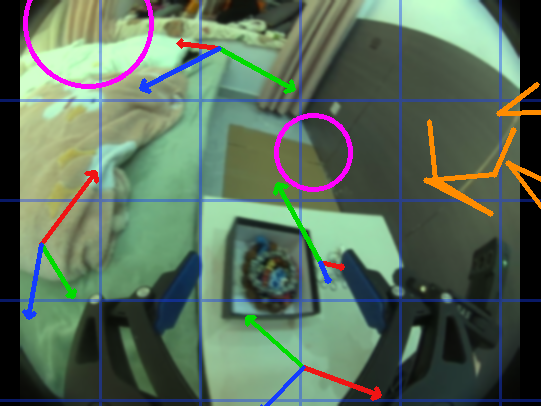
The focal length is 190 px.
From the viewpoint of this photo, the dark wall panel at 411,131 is 68.9 centimetres away.
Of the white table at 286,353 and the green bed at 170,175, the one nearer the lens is the white table.
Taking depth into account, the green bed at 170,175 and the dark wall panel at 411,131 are 97.2 centimetres apart.
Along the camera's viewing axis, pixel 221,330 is 18.8 centimetres out.
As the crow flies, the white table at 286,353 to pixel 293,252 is 15.0 centimetres.
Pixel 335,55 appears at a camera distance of 125.6 centimetres.
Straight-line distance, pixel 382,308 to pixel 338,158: 125.4 centimetres.
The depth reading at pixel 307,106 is 167.1 centimetres.
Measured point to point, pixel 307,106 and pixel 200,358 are 191.8 centimetres apart.
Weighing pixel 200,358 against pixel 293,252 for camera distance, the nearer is pixel 200,358.
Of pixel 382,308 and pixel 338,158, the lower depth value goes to pixel 382,308.
